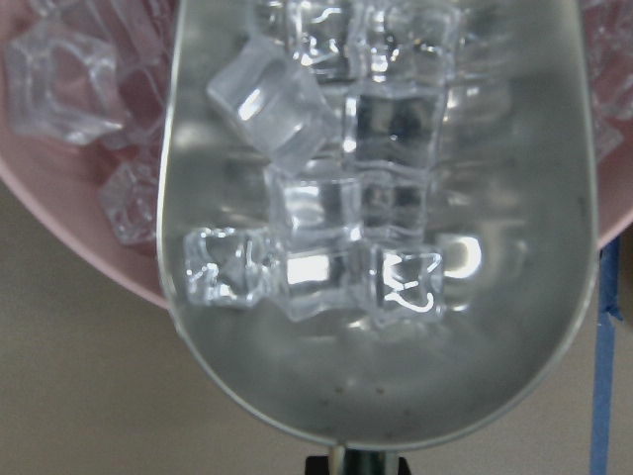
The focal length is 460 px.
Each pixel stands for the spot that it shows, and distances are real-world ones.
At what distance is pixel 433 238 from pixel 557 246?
0.03 metres

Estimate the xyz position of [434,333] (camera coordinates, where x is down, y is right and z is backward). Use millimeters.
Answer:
(26, 30, -119)

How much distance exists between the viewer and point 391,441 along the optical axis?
0.11m

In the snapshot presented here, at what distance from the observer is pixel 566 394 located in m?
0.24

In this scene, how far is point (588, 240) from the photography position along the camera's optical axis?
0.11 metres

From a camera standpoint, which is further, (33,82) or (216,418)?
(216,418)

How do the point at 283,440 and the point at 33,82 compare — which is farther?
the point at 283,440

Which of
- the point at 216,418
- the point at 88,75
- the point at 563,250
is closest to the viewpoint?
the point at 563,250

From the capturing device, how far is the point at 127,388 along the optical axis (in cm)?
22.9

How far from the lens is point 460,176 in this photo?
12.6 centimetres

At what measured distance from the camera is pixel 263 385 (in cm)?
11.9

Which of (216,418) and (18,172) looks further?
(216,418)

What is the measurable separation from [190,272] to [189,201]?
0.02 meters

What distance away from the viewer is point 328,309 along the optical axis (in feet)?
0.41

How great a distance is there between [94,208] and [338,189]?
0.07 meters

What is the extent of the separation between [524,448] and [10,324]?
10.66 inches

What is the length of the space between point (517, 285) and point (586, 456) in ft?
0.66

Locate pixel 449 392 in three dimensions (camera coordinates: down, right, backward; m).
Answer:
(0.039, 0.033, -0.114)

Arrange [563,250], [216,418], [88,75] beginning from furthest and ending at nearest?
[216,418] → [88,75] → [563,250]

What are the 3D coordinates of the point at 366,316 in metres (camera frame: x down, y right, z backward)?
(0.021, 0.013, -0.122)

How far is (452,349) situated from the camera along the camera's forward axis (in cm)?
11.7

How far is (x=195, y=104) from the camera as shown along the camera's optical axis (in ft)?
0.39
